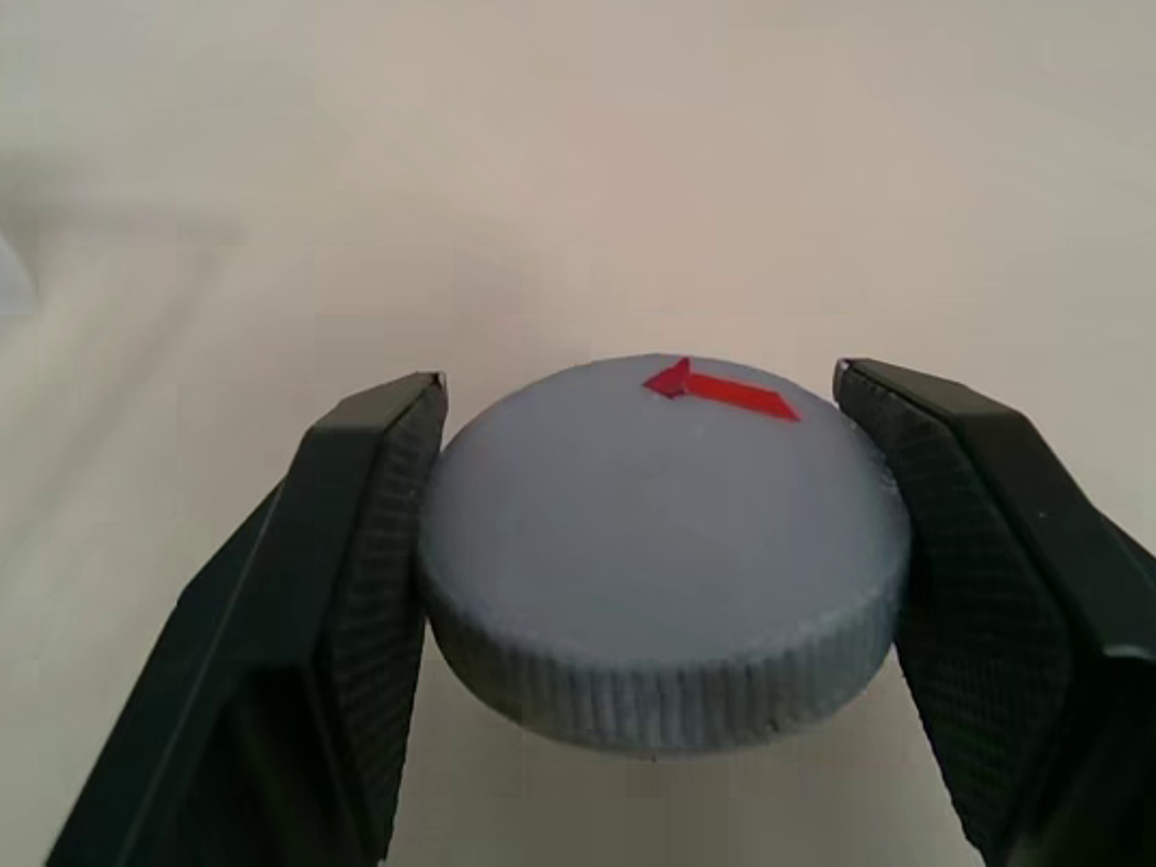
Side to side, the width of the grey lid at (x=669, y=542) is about 4.3 centimetres.
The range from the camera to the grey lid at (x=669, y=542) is 7.4 centimetres.
